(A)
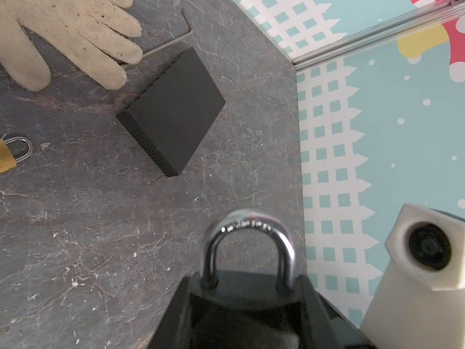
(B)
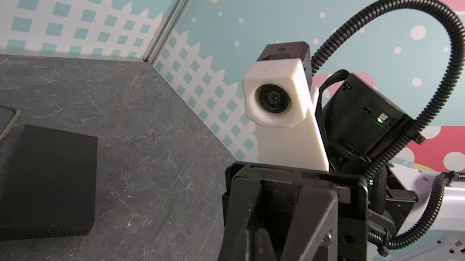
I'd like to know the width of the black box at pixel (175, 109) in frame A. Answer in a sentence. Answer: I'd put it at 10.0 cm.
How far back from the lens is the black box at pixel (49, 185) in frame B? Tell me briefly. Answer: About 32.3 cm from the camera.
